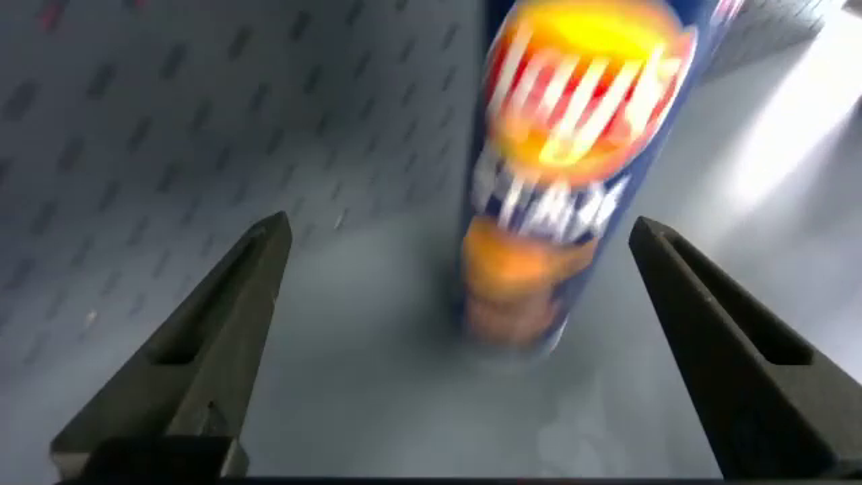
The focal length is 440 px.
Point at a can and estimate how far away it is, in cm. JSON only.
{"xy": [590, 59], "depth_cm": 9.9}
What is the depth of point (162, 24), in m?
0.175
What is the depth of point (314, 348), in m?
0.242
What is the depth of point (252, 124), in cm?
22.1
